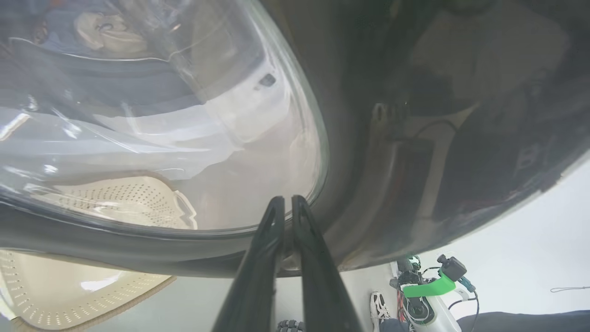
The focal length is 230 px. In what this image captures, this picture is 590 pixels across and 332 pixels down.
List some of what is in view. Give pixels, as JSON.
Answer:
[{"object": "glass", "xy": [285, 198]}]

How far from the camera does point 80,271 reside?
0.42 metres

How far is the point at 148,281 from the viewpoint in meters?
0.45

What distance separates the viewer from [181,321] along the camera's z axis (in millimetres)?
520
